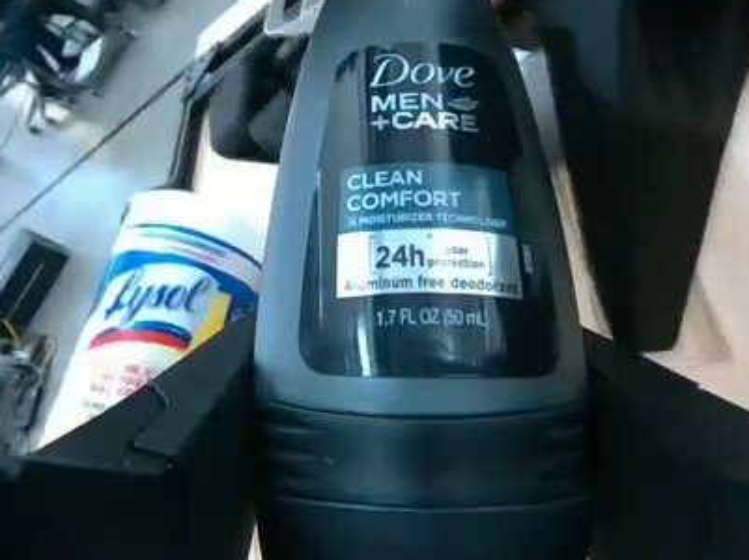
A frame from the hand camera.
**Question:** How far is the dark grey Dove deodorant tube at pixel (413, 206) from where the fingertips are in millimetres? No need to be exact. Tell me briefly.
**Answer:** Close to 37 mm.

